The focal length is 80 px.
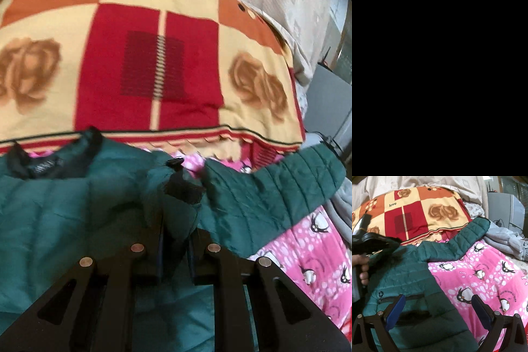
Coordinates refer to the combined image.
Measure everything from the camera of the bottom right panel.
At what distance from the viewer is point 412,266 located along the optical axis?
0.261m

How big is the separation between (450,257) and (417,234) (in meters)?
0.265

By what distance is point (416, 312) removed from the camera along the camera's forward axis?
0.126 m

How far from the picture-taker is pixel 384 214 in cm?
41.0

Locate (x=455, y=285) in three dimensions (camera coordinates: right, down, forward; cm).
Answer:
(4.1, 5.7, 21.5)

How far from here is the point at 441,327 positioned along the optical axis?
10.2 centimetres

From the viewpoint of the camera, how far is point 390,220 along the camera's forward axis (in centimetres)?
42.6

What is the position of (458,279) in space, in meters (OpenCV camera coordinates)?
(0.053, 0.044, 0.236)

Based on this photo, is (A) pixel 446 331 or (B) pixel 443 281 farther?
(B) pixel 443 281

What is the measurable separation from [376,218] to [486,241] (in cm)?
69.8

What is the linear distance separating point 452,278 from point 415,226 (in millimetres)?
392

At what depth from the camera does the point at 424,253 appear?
12.41 inches

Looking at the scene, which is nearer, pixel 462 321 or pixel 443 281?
pixel 462 321

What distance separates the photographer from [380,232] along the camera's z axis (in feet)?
1.364

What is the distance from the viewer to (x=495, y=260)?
0.744ft

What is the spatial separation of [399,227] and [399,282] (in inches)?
15.90

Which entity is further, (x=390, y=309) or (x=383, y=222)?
(x=383, y=222)

